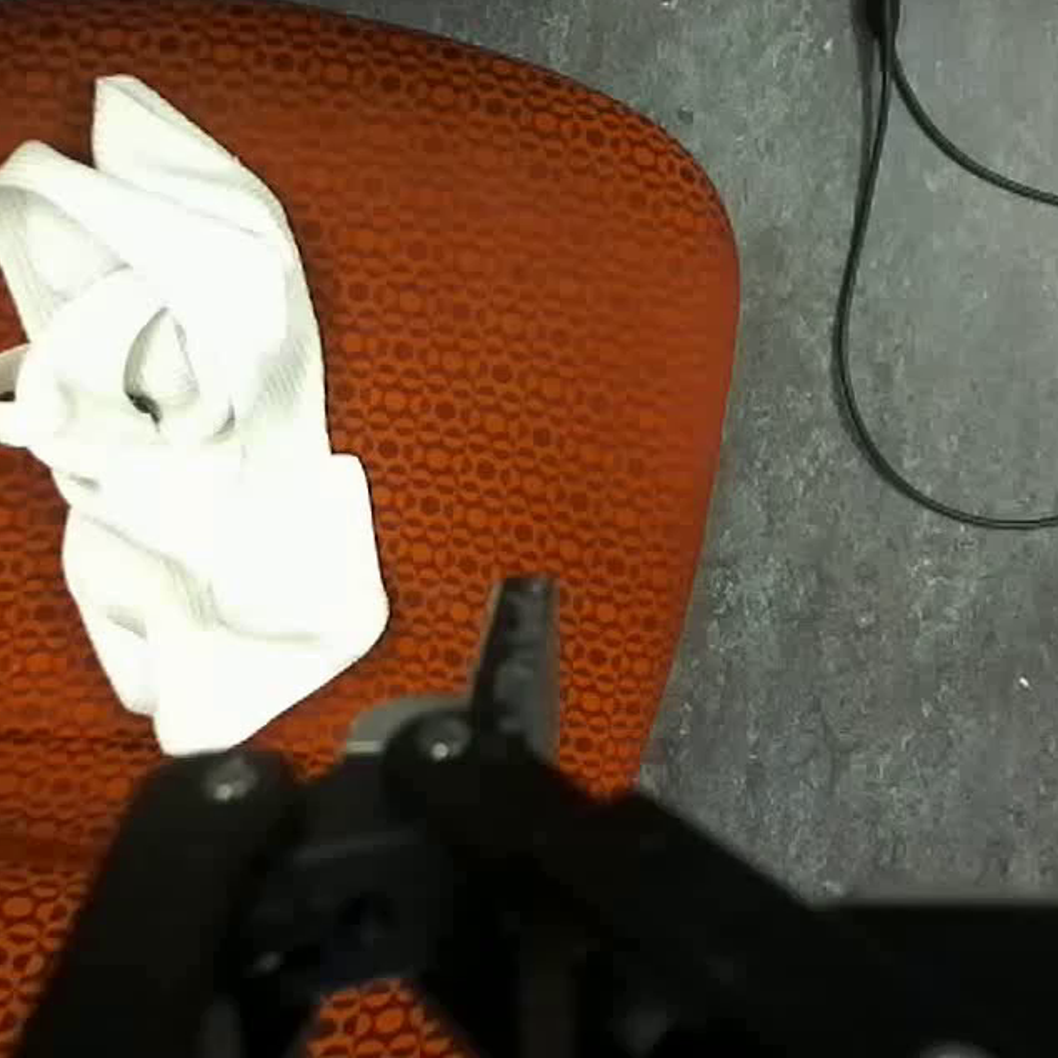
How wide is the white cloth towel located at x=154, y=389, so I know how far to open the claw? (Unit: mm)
That'd be about 155 millimetres.
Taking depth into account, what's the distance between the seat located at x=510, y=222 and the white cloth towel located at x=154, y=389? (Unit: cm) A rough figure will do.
Best guess: 22 centimetres.
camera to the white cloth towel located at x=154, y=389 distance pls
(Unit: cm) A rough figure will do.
Estimated at 63 centimetres.
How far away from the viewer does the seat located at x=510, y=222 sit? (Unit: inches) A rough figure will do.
It's 28 inches away.
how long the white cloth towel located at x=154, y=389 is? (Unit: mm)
324 millimetres end to end.
